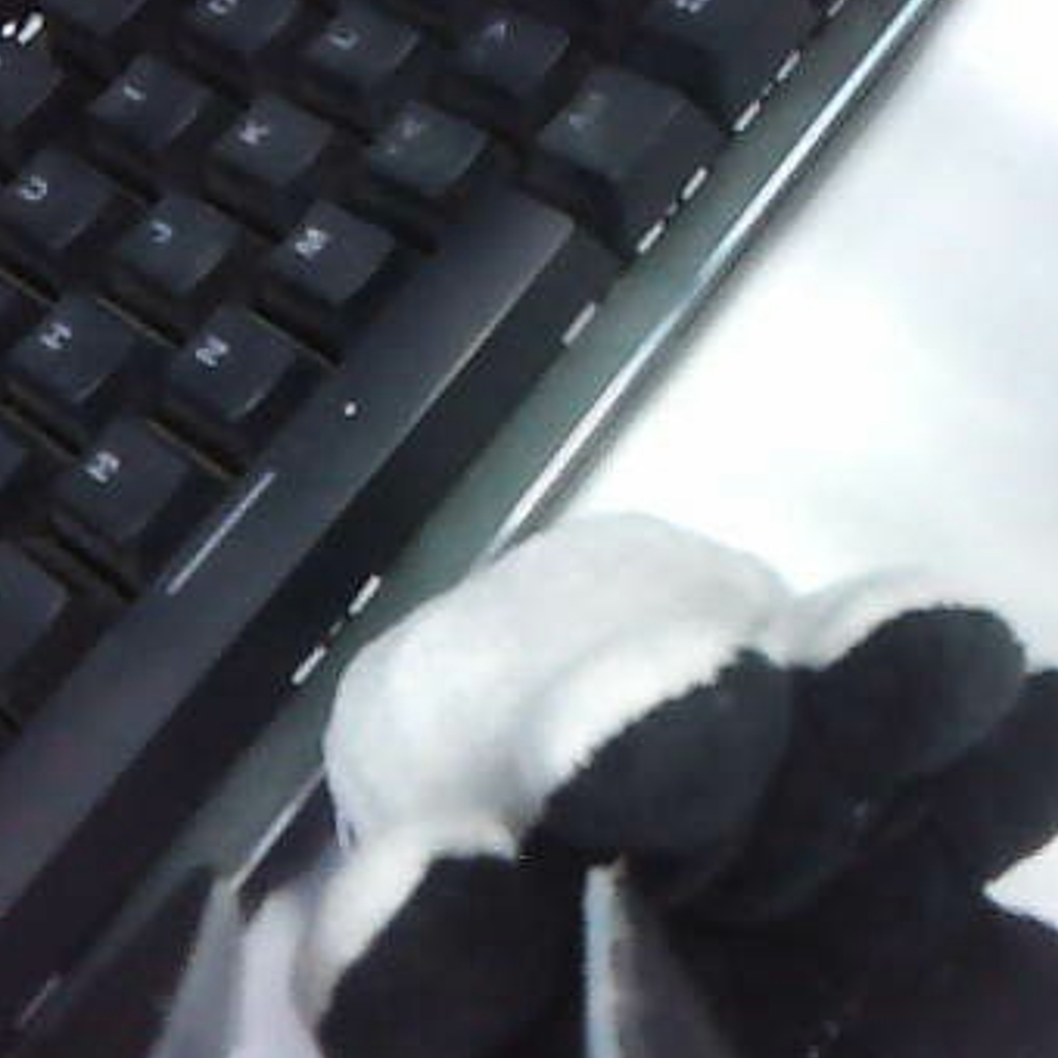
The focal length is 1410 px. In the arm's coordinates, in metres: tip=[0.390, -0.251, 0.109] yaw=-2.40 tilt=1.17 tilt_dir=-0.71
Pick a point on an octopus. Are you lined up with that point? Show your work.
Octopus: pixel (707, 826)
Going straight down, the gripper lands at: (477, 955)
Gap right in the image: about 0.018 m
Gap up in the image: about 0.011 m
Image right, in the arm's axes = (cos(yaw), sin(yaw)) = (cos(-2.40), sin(-2.40)) = (-0.737, -0.675)
Image up, in the arm's axes = (-sin(yaw), cos(yaw)) = (0.675, -0.737)
Move = gap right * image right + gap up * image up = 0.018 * (-0.737, -0.675) + 0.011 * (0.675, -0.737) = (-0.006, -0.020) m
Target = tip + move = (0.390, -0.251) + (-0.006, -0.020) = (0.384, -0.271) m
Length of the move = sqrt((-0.006)^2 + (-0.020)^2) = 0.021 m
Lined up (within 0.02 m)? 0.021 >= 0.02, so no
